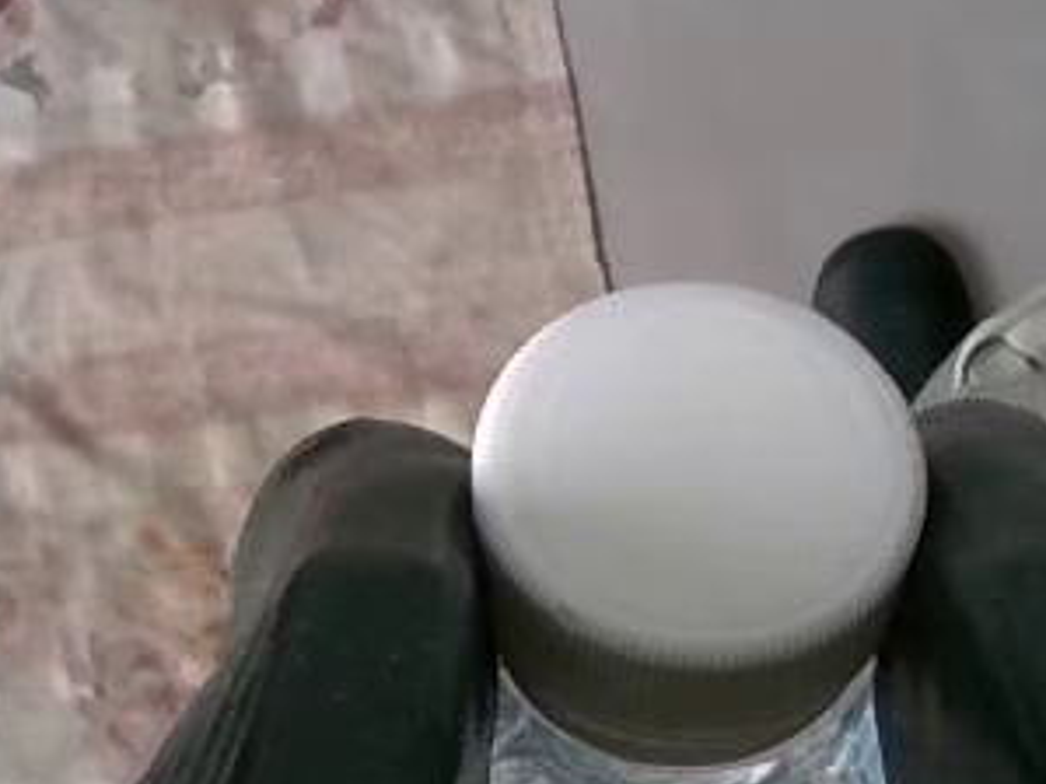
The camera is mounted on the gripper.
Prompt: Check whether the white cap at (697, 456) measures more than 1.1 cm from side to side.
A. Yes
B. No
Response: A

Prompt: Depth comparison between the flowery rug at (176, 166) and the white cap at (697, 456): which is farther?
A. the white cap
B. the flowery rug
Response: B

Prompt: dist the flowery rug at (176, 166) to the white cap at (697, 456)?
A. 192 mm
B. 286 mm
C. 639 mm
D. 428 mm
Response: C

